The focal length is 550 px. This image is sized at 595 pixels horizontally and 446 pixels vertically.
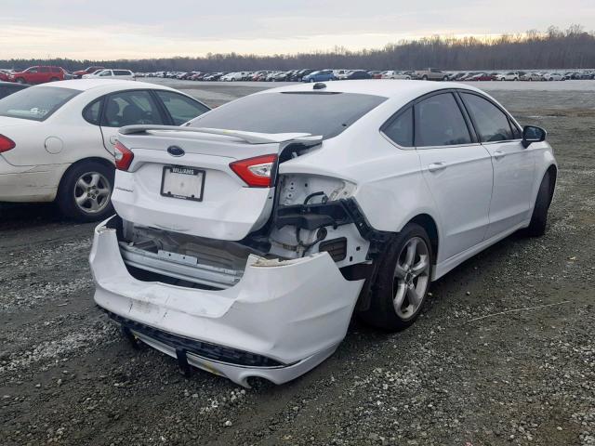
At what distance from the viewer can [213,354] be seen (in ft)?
9.09

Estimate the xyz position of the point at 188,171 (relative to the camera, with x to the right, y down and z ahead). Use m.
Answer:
(-0.61, -0.29, 3.06)

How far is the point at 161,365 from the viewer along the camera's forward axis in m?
3.26

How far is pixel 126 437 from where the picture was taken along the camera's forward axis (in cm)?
262

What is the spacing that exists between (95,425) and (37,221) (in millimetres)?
4346

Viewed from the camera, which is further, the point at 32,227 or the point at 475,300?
the point at 32,227

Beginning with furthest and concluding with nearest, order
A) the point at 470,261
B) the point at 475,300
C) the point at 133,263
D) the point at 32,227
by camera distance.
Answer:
the point at 32,227
the point at 470,261
the point at 475,300
the point at 133,263

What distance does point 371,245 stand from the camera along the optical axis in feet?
10.3

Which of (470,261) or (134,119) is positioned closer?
(470,261)

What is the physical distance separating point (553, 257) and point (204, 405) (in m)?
3.63

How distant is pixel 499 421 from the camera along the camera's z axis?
2697 mm

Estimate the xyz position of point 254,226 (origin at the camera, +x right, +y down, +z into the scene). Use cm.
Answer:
(-22, 2, 281)

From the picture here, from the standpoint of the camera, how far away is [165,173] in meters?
3.17

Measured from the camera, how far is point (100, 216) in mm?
6441

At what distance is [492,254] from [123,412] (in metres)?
3.67

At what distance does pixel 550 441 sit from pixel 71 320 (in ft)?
10.1

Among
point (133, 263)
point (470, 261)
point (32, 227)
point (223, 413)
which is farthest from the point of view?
point (32, 227)

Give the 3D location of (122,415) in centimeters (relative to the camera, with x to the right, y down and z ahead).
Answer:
(-89, 98, 279)

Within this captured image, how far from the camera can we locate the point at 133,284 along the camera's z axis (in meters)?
3.14

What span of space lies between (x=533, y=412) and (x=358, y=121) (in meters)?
1.90

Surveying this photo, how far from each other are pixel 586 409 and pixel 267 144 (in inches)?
82.7

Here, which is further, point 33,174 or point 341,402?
point 33,174

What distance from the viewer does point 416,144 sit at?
371cm
